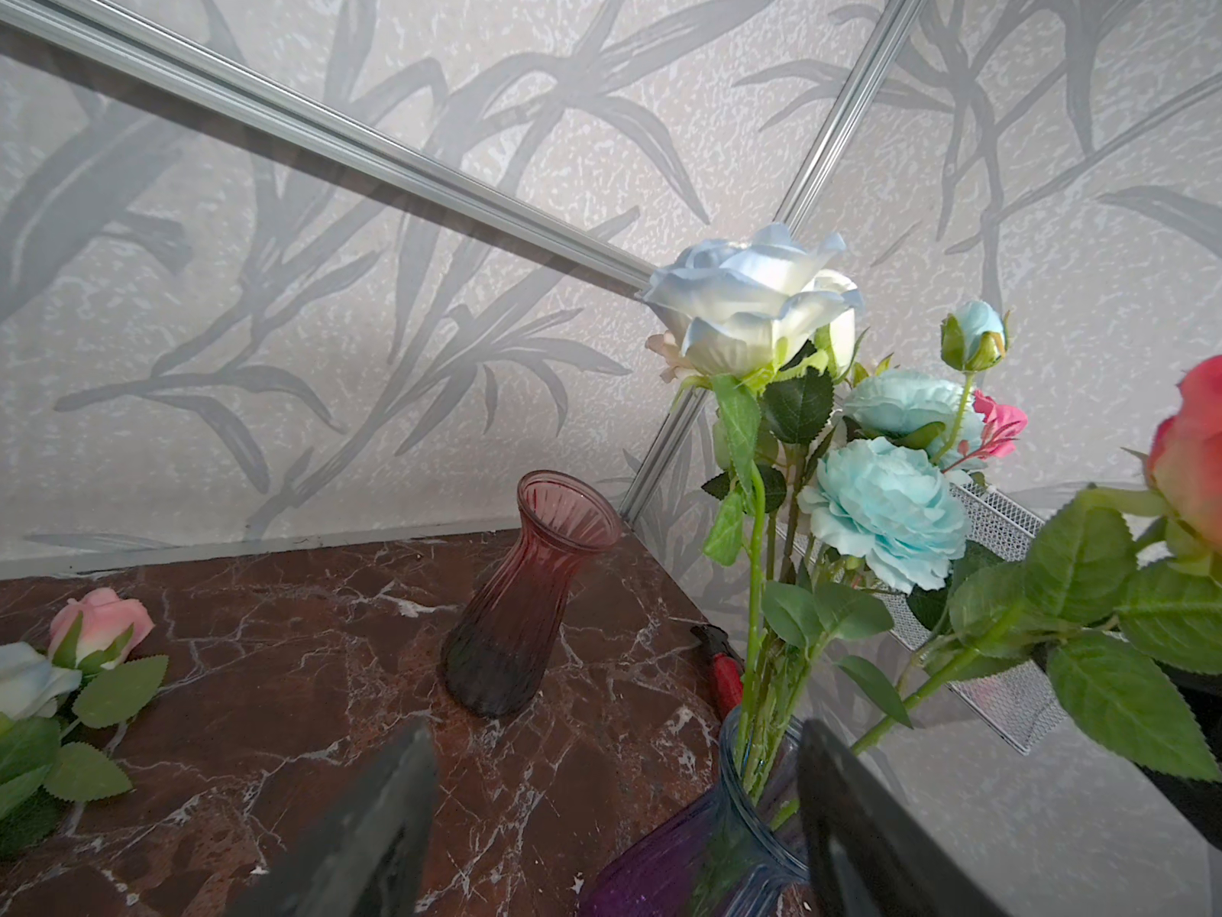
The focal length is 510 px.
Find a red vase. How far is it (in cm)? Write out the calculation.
Pixel: (502, 638)
Endpoints: (463, 705), (583, 484)
Size in pixels = √((583 − 463)² + (705 − 484)²) = 251 px
Real size ≈ 22.4 cm
Depth = focal length × real size / size in pixels = 510 × 22.4 / 251 = 45.5 cm
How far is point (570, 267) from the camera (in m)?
0.624
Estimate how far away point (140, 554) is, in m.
0.473
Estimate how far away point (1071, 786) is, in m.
0.574
